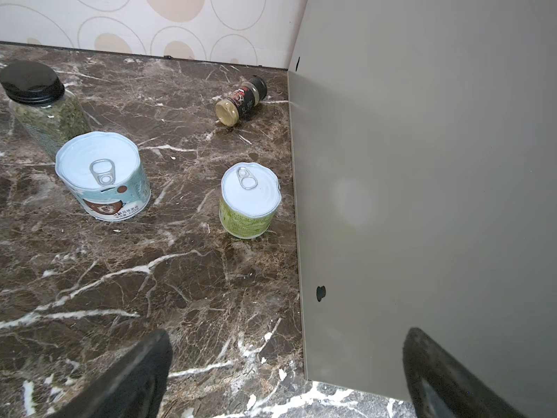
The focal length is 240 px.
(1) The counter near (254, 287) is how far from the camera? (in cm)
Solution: 29.5 cm.
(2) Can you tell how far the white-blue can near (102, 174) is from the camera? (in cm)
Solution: 24.4 cm.
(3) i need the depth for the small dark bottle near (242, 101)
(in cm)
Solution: 39.5 cm.
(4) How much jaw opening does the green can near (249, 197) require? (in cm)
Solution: 7.1 cm.
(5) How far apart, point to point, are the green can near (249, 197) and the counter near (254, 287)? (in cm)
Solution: 10.5 cm.
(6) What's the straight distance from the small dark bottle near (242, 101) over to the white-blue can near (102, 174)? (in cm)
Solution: 23.4 cm.
